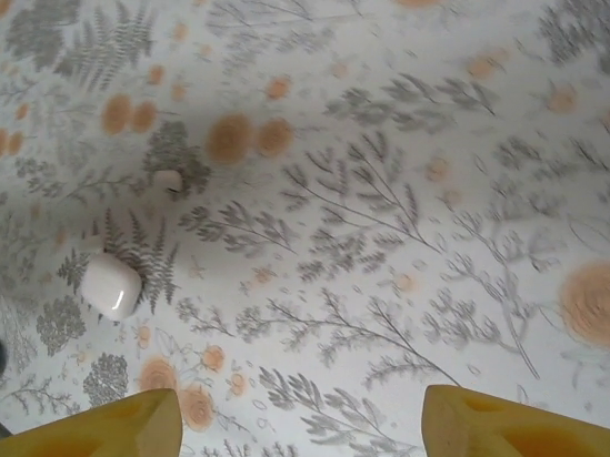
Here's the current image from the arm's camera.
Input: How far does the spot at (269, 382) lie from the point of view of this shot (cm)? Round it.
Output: Approx. 28 centimeters
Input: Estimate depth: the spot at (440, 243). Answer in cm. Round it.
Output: Approx. 24 centimeters
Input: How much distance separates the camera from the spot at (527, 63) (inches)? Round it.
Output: Approx. 9 inches
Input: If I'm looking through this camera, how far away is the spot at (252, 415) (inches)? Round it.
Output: Approx. 11 inches
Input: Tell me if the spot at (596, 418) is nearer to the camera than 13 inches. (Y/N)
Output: Y
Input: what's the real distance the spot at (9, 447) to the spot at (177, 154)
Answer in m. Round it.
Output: Approx. 0.31 meters
